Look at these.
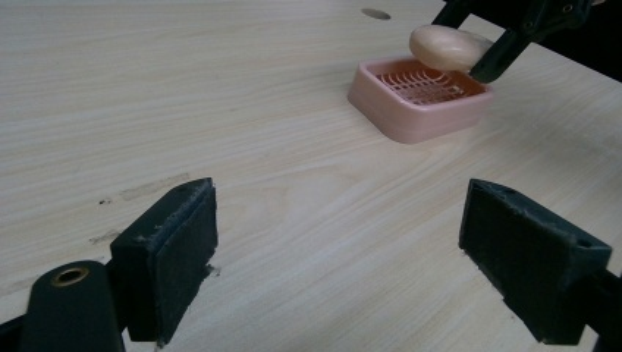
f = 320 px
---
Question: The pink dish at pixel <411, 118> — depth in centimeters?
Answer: 25.6 centimeters

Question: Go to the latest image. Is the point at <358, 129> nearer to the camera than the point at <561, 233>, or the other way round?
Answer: the point at <561, 233>

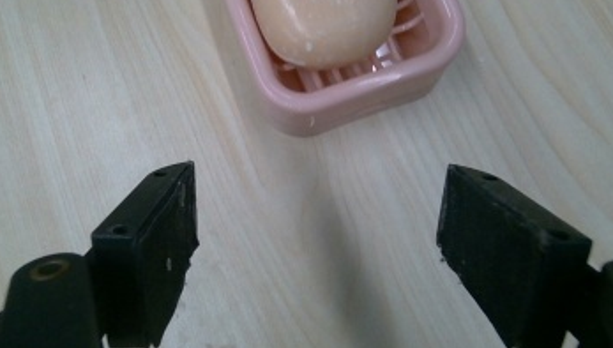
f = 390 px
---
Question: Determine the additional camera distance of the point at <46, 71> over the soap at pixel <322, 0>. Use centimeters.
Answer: 4.0 centimeters

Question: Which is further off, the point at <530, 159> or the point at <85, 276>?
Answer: the point at <530, 159>

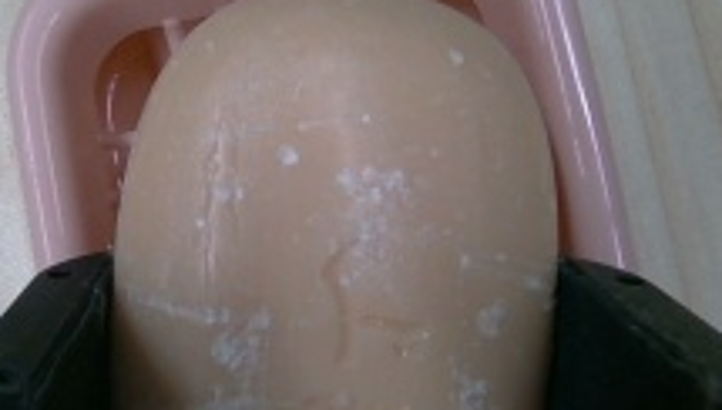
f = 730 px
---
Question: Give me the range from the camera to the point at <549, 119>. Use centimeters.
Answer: 11.7 centimeters

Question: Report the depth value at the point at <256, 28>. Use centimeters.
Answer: 7.9 centimeters

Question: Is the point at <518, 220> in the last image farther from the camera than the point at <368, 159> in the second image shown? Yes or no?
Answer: no

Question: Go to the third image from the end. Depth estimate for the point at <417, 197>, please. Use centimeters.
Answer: 22.9 centimeters

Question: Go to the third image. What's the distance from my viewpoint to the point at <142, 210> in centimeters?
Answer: 7.7 centimeters

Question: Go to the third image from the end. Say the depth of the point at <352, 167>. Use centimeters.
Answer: 23.8 centimeters

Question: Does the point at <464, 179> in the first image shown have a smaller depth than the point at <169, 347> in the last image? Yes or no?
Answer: no

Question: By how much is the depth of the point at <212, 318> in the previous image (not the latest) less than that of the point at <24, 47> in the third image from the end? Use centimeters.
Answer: 10.4 centimeters

